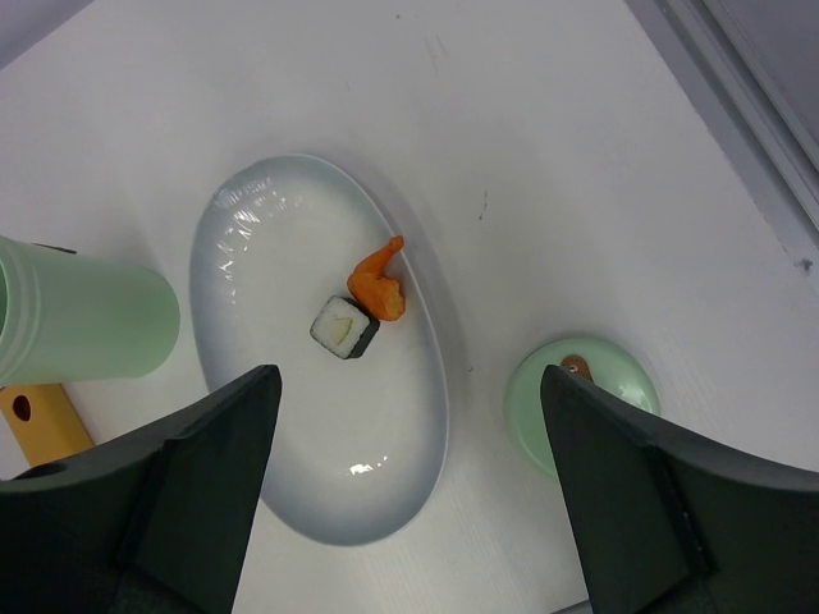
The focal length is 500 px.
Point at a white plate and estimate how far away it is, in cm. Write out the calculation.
Pixel: (288, 227)
Opposite edges: (288, 157), (350, 544)
Size in the image = √((350 − 288)² + (544 − 157)²) = 392 px
Actual size ≈ 30.8 cm
Distance from the camera = focal length × actual size ÷ size in the image = 500 × 30.8 ÷ 392 = 39.3 cm
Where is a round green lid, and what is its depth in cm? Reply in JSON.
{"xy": [618, 374], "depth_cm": 34.6}
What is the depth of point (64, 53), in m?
0.519
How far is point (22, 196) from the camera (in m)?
0.517
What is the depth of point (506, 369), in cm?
38.7
